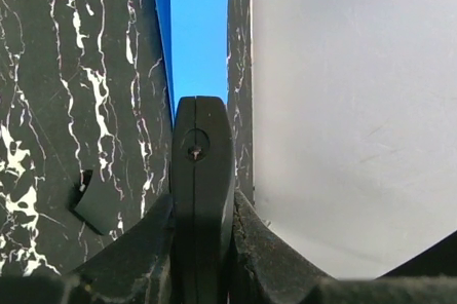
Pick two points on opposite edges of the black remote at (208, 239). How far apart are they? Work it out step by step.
Real size: about 1.1 cm
Endpoints: (174, 239), (229, 239)
Size in the image = 229 - 174 = 55 px
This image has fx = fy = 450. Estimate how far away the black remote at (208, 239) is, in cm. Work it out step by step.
Distance from the camera = focal length * real size / size in the image = 450 * 1.1 / 55 = 9.0 cm
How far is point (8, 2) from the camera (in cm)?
29.5
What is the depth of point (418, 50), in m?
0.690
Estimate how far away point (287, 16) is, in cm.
76.9
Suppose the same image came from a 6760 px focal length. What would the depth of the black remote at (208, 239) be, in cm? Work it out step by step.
Distance from the camera = focal length * real size / size in the image = 6760 * 1.1 / 55 = 135.2 cm
